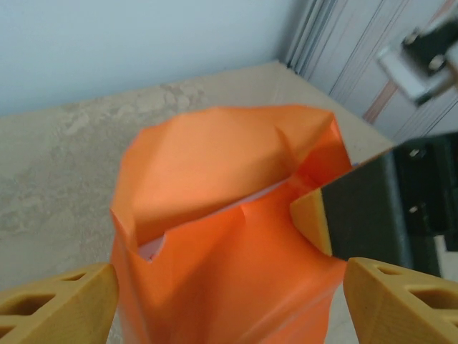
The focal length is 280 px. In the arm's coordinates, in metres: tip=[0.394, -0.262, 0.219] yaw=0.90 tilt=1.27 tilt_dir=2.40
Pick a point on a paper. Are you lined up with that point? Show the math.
Paper: at (236, 272)
Where the gripper would land if lowered vertically: (207, 312)
Gap right in the image ≈ 0.012 m
Gap up in the image ≈ 0.019 m
Image right, in the arm's axes = (cos(yaw), sin(yaw)) = (cos(0.90), sin(0.90)) = (0.622, 0.783)
Image up, in the arm's axes = (-sin(yaw), cos(yaw)) = (-0.783, 0.622)
Move = gap right * image right + gap up * image up = 0.012 * (0.622, 0.783) + 0.019 * (-0.783, 0.622) = (-0.007, 0.021) m
New position = tip + move = (0.394, -0.262) + (-0.007, 0.021) = (0.387, -0.241) m
Distance to move = sqrt((-0.007)^2 + 0.021^2) = 0.022 m
Lined up (within 0.02 m)? 0.022 >= 0.02, so no
